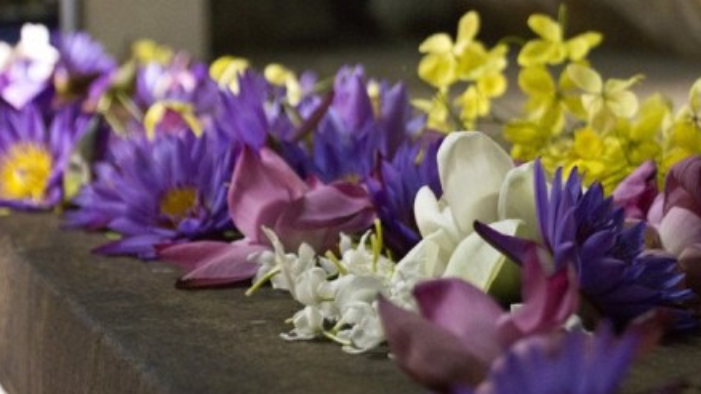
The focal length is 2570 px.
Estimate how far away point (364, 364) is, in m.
1.170
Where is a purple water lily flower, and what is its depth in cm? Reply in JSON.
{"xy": [599, 252], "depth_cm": 118.2}
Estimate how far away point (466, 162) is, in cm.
123.4
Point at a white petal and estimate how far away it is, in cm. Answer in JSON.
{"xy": [472, 176], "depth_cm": 123.3}
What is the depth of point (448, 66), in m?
1.536
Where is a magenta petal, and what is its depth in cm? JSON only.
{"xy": [429, 349], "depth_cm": 106.0}
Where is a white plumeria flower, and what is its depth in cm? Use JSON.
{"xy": [469, 204], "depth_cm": 122.8}
